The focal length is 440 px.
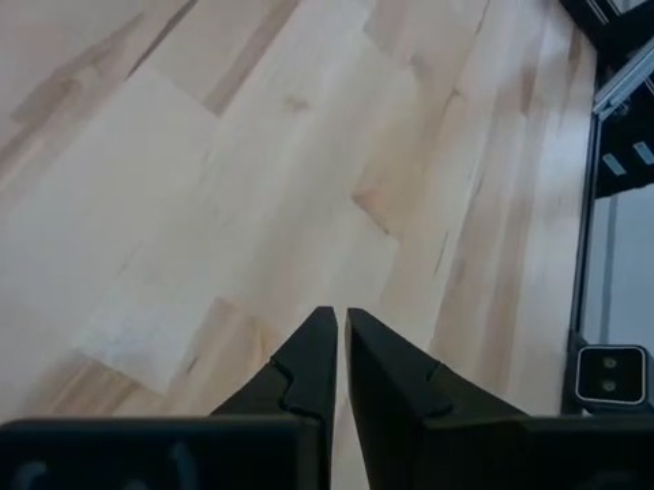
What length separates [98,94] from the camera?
0.185 m

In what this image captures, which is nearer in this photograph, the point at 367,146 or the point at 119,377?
the point at 119,377

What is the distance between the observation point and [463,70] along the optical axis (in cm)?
36.3

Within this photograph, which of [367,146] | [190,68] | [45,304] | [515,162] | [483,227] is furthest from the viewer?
[515,162]

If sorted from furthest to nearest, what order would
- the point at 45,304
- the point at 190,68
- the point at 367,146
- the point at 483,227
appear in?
the point at 483,227 > the point at 367,146 > the point at 190,68 > the point at 45,304

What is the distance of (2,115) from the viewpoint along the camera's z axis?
0.161 meters

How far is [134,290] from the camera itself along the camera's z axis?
17.6 centimetres

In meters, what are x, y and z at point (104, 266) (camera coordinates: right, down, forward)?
(-0.089, 0.008, 0.171)

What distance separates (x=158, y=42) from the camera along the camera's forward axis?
0.681 ft

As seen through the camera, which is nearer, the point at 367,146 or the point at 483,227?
the point at 367,146

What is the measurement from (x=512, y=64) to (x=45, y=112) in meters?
0.392

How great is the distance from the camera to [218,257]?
201 mm

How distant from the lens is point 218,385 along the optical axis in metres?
0.188

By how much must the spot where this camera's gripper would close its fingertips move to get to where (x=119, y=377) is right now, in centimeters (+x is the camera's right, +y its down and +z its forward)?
(-8.4, 3.1, 5.5)

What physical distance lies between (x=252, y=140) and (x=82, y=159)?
8.3 centimetres

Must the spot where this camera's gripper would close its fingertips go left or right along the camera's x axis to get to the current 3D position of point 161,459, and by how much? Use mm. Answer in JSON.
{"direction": "left", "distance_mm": 17}

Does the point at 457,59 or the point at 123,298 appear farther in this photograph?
the point at 457,59

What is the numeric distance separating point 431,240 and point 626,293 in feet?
8.343

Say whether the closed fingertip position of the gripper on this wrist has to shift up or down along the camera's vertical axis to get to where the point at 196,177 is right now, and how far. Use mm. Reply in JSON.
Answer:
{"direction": "up", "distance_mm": 52}

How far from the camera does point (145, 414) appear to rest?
168 millimetres

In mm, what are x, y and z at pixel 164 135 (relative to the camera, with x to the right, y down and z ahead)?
(-75, -50, 199)

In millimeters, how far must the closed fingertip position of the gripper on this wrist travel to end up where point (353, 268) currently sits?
138

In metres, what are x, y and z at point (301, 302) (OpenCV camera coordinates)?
(-0.013, 0.029, 0.222)

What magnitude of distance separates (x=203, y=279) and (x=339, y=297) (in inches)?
3.00

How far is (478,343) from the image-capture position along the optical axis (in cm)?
29.6

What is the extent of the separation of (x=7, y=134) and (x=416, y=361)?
0.173 m

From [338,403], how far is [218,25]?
0.679 feet
